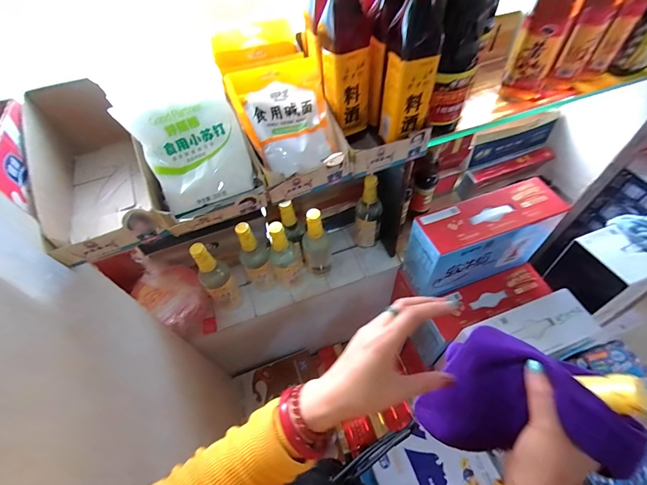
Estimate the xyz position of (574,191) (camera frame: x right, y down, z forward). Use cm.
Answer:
(74.5, -15.1, 93.9)

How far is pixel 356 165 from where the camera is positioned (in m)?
0.473

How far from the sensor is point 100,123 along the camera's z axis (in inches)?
20.37

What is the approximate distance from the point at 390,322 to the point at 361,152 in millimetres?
261

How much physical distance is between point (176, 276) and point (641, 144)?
1151mm

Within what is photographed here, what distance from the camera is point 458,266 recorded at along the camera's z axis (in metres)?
0.709

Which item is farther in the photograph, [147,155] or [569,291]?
[569,291]

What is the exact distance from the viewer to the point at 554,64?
554 millimetres

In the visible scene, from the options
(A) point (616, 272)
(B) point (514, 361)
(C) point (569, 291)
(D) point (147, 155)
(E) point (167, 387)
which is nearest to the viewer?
(B) point (514, 361)

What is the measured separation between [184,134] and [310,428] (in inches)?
15.17

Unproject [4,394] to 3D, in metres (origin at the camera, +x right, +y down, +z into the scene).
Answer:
(-0.274, 0.131, 0.272)

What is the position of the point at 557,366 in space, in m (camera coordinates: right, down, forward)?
(0.213, 0.113, 0.288)

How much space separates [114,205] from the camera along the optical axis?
46.2 cm

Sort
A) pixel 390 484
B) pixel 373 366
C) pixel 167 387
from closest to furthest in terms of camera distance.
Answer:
1. pixel 373 366
2. pixel 167 387
3. pixel 390 484

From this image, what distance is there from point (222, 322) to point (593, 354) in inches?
49.65

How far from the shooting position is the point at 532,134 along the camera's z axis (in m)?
0.916

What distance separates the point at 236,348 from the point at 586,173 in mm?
1092

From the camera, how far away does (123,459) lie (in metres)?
0.394

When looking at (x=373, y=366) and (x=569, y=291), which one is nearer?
(x=373, y=366)

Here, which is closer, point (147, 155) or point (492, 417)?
point (492, 417)

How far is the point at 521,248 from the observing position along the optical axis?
0.760 meters

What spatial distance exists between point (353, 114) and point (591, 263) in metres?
0.625

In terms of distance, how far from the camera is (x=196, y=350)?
2.581 ft
